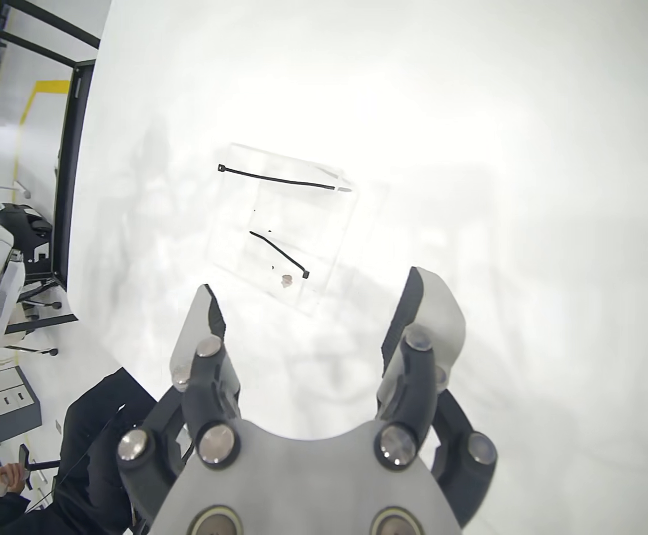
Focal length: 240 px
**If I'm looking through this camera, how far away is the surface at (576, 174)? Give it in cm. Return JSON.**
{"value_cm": 12.8}

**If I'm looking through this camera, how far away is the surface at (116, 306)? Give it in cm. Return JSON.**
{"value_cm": 32.0}

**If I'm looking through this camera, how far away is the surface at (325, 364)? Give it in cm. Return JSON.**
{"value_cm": 20.6}

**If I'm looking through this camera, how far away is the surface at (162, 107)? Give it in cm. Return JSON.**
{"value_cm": 26.7}

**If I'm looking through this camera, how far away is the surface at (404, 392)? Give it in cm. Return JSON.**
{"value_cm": 6.9}

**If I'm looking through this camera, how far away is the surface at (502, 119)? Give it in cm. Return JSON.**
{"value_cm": 14.3}

